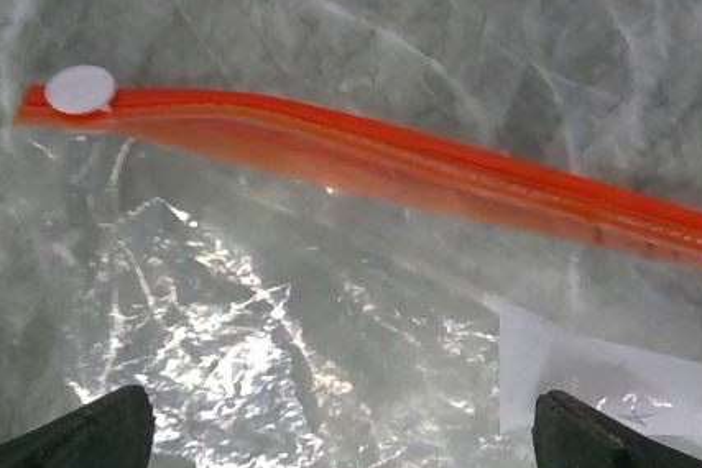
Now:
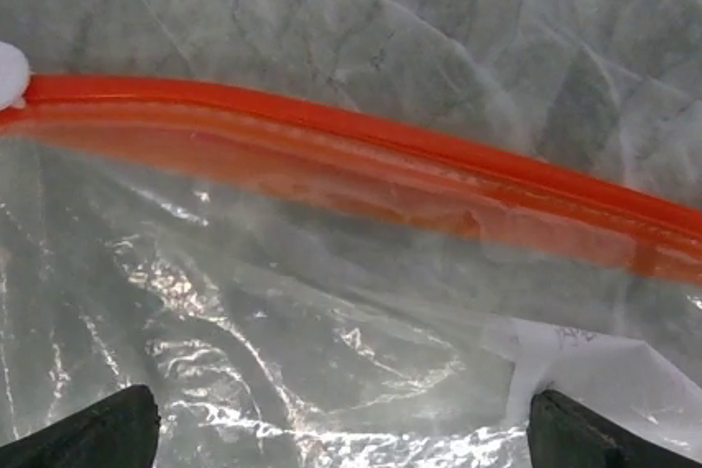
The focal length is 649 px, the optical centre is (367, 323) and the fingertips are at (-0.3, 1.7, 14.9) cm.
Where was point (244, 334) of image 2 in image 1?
[271, 297]
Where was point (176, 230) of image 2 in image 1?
[218, 210]
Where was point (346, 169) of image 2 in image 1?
[354, 160]
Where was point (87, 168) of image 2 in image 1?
[152, 159]
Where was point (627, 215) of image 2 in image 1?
[578, 199]
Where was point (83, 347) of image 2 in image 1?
[139, 312]
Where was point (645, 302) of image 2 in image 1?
[595, 269]
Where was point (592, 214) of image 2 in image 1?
[552, 199]
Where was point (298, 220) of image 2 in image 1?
[316, 200]
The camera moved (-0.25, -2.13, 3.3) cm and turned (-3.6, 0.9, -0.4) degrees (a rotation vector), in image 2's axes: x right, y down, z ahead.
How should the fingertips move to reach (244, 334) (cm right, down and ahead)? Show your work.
In image 1: (271, 297)
Lens distortion: small
Without the rotation = (271, 297) rotated by (3.6, -0.9, 0.4) degrees = (260, 255)
Parallax in y = 255 − 334 = -79 px
Pixels from centre = 255 − 323 = -68 px
Depth = (focal length × move down − pixels from centre × move ahead) / parallax = (649 × (-2.13) − (-68) × 3.3) / (-79) = (-1382.37 − (-224.4)) / (-79) = -1157.97 / (-79) = 14.7 cm
Right of the camera = (x − centre x) × depth / focal length = (244 − 367) × 14.7 / 649 = -2.8 cm
Down from the camera = (y − centre y) × depth / focal length = (334 − 323) × 14.7 / 649 = 0.2 cm
Offset = (right, down, depth) − fingertips = (-2.8, 0.2, 14.7) − (-0.3, 1.7, 14.9) = (-2.5, -1.5, -0.2) cm
Between the fingers? maybe
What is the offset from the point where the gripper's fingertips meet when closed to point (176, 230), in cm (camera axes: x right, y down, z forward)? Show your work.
In image 1: (218, 210)
Lens distortion: small
Without the rotation = (218, 210) rotated by (3.6, -0.9, 0.4) degrees = (206, 166)
Parallax in y = 166 − 230 = -64 px
Pixels from centre = 166 − 323 = -157 px
Depth = (focal length × move down − pixels from centre × move ahead) / parallax = (649 × (-2.13) − (-157) × 3.3) / (-64) = (-1382.37 − (-518.1)) / (-64) = -864.27 / (-64) = 13.5 cm
Right of the camera = (x − centre x) × depth / focal length = (176 − 367) × 13.5 / 649 = -4.0 cm
Down from the camera = (y − centre y) × depth / focal length = (230 − 323) × 13.5 / 649 = -1.9 cm
Offset = (right, down, depth) − fingertips = (-4.0, -1.9, 13.5) − (-0.3, 1.7, 14.9) = (-3.7, -3.6, -1.4) cm
Between the fingers? no
